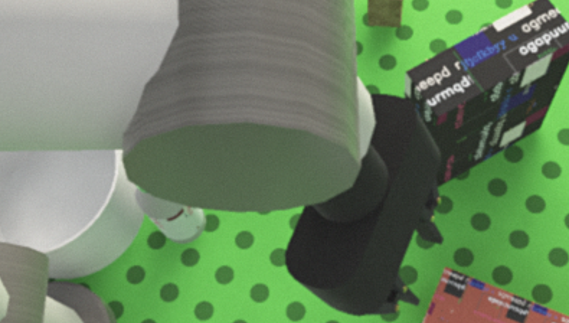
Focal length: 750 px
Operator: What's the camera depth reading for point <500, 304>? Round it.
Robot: About 0.79 m.
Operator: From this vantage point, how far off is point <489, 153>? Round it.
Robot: About 0.91 m.
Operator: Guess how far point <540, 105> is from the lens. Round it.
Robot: About 0.86 m.
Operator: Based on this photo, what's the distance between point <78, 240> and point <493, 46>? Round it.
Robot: About 0.49 m.
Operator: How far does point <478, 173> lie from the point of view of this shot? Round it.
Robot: About 0.92 m.
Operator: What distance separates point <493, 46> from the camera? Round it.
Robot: About 0.75 m.
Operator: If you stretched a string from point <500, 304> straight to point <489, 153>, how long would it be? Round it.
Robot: About 0.21 m.
